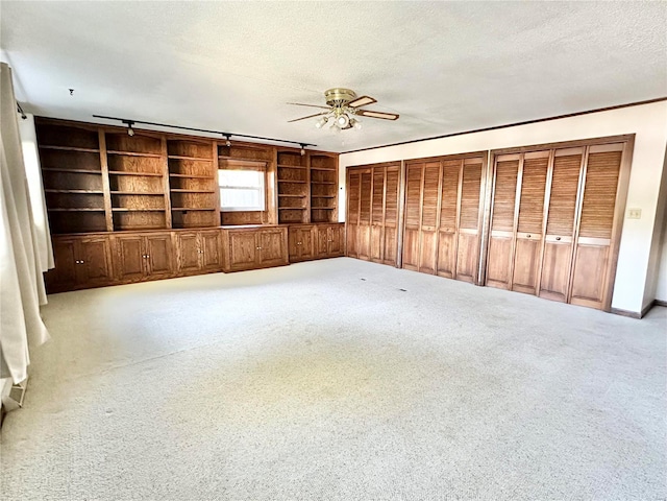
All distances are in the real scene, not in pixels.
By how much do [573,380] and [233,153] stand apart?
6484mm

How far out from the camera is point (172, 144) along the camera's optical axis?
611cm

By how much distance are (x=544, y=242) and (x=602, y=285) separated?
877 mm

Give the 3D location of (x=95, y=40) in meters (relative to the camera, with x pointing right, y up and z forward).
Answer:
(-1.81, 1.60, 2.46)

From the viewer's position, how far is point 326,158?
8.15 metres

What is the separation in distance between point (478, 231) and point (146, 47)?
16.8 feet

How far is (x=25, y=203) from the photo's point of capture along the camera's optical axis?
2.40 metres

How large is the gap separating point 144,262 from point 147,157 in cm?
188

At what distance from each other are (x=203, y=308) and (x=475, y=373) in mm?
3292

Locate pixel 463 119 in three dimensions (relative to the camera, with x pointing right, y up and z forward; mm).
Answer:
(1889, 1904, 4703)

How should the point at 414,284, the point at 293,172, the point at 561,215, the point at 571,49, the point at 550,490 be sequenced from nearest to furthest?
the point at 550,490 < the point at 571,49 < the point at 561,215 < the point at 414,284 < the point at 293,172

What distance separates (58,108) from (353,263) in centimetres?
556

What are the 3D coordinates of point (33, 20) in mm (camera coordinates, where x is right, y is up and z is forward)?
(-2050, 1573, 2211)

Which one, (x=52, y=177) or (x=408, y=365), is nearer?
(x=408, y=365)

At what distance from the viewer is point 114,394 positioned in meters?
2.37

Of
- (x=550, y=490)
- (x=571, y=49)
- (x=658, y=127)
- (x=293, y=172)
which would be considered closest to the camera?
(x=550, y=490)

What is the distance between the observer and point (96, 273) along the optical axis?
5227mm

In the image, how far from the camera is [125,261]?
5.44 metres

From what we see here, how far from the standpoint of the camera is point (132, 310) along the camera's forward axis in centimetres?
416

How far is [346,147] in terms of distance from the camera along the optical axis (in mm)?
7281

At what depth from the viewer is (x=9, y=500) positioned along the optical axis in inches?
59.7

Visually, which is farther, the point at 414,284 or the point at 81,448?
the point at 414,284

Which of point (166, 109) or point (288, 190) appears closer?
point (166, 109)
